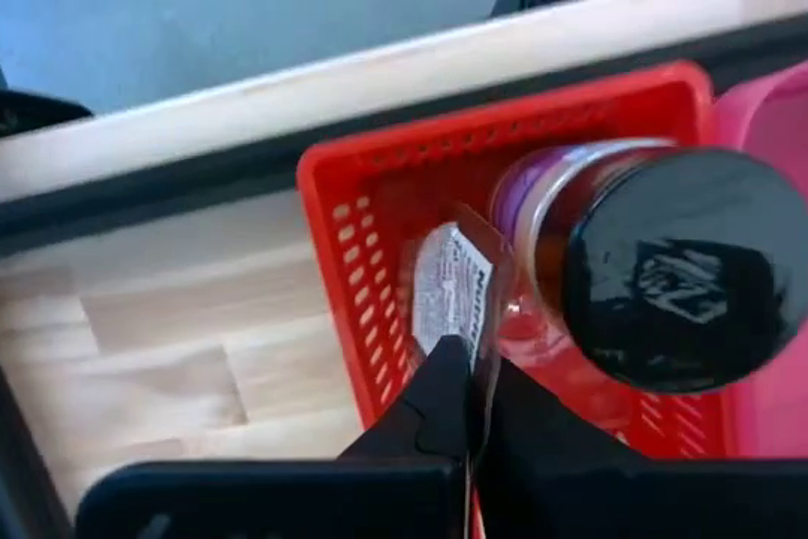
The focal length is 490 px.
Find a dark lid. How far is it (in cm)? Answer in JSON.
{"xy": [692, 259], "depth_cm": 8.0}
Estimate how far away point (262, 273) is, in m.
0.20
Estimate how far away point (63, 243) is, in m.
0.20
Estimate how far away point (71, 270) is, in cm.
20.3
